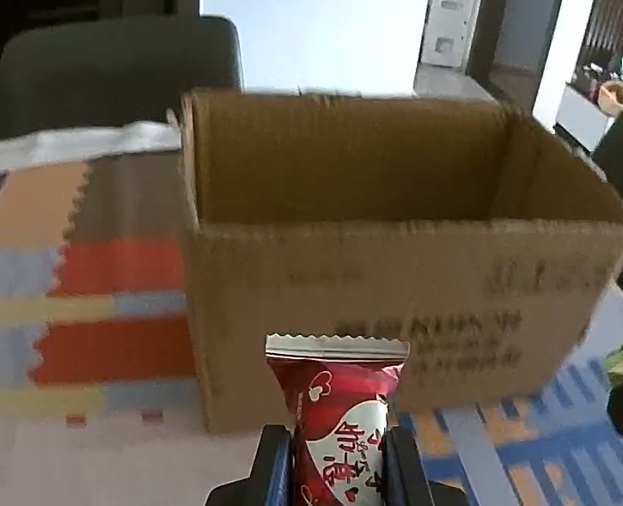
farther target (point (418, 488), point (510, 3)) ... Point (510, 3).
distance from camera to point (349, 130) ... 0.338 m.
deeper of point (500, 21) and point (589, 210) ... Point (500, 21).
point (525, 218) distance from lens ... 0.355 m.
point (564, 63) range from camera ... 2.320 m.
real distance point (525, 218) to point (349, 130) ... 0.139 m.
